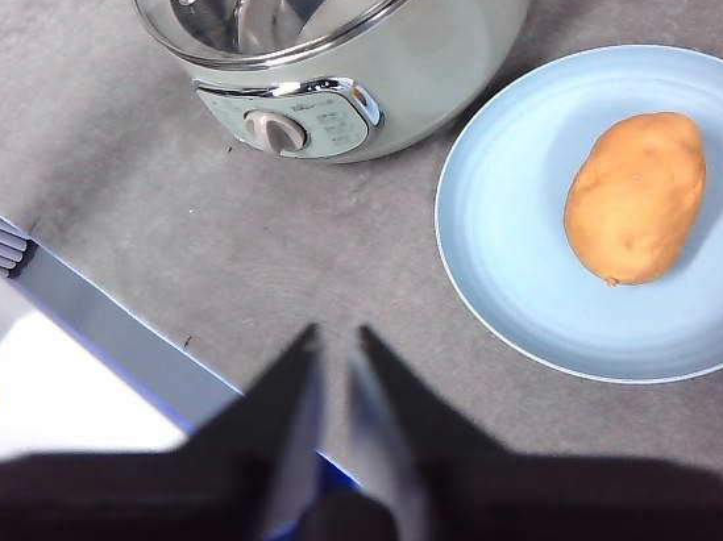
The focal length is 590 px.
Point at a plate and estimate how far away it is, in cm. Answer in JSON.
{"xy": [676, 327], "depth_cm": 31.5}
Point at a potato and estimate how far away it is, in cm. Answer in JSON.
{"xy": [638, 186], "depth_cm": 29.4}
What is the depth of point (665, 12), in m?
0.387
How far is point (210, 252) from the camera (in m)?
0.461
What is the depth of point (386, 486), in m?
0.086
